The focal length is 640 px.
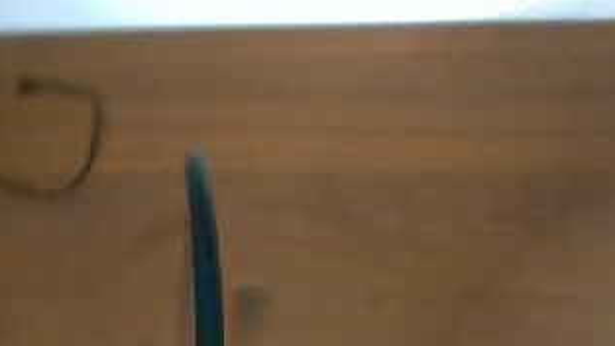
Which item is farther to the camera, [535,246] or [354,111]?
[354,111]

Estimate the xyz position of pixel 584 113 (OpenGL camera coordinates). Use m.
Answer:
(0.240, 0.051, -0.604)

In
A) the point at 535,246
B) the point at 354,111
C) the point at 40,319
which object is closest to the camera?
the point at 40,319

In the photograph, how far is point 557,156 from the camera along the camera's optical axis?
0.586 meters

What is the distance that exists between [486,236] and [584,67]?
190mm

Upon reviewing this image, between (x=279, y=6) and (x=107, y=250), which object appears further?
(x=279, y=6)

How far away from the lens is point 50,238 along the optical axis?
0.536 m

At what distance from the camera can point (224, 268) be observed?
53.3cm

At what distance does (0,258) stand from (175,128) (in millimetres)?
195

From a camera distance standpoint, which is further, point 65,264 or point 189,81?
point 189,81

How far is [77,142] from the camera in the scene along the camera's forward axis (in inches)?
22.64

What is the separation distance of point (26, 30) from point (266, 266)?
0.343 meters

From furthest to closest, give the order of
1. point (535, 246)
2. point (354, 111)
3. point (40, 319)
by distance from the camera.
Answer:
point (354, 111) → point (535, 246) → point (40, 319)

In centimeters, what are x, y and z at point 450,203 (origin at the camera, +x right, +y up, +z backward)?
(11.9, -2.7, -56.5)

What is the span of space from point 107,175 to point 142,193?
0.125 ft

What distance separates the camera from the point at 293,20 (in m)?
0.629

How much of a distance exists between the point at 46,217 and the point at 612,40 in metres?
0.538

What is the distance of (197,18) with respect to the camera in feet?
2.031

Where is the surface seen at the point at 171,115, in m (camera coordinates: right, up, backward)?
(-0.127, 0.054, -0.590)

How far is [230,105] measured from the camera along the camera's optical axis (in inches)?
23.44

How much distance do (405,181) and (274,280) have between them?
14.3cm

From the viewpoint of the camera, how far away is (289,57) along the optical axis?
2.026 ft

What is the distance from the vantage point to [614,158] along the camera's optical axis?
0.587 metres
